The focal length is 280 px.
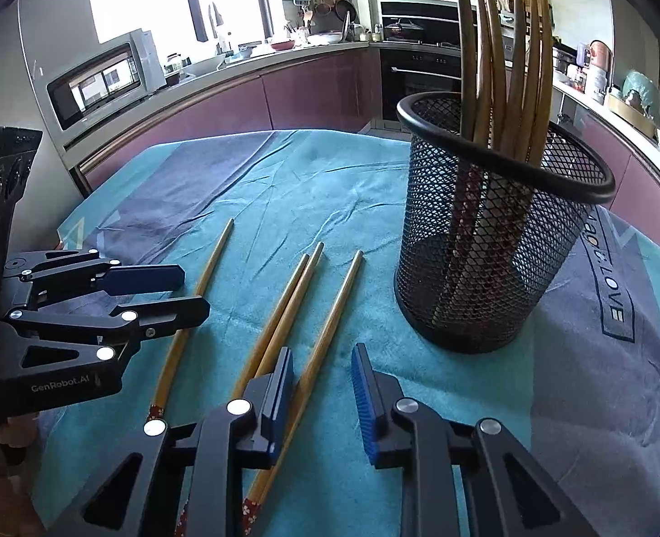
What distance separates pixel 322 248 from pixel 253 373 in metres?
0.09

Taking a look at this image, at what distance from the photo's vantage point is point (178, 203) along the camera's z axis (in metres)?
0.24

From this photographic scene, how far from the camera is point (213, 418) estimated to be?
67mm

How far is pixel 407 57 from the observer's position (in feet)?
5.13

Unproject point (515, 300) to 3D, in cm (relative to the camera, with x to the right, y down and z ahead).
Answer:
(7.4, 1.1, 9.3)

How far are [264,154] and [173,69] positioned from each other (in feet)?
4.15

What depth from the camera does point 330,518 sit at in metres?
0.08

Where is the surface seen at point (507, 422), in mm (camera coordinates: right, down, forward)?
(81, 67, 93)

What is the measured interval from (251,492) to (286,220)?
17.0 centimetres

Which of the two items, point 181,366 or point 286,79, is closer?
point 181,366

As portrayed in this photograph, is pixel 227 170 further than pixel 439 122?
Yes

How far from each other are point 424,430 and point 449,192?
71mm

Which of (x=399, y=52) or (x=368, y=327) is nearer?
(x=368, y=327)

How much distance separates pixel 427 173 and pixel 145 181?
1.145 ft

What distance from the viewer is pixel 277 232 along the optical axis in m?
0.19

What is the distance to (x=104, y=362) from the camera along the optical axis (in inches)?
2.66

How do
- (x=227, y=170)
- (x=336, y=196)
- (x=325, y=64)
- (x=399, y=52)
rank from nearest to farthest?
(x=336, y=196)
(x=227, y=170)
(x=325, y=64)
(x=399, y=52)

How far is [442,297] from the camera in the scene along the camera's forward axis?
4.33 inches

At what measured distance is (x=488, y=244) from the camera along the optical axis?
0.08m

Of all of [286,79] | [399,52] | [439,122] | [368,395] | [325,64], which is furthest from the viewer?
[399,52]

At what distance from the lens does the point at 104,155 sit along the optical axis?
43.2cm

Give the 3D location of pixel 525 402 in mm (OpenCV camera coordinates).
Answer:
(94, 61, 97)

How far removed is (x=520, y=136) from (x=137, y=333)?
0.614ft
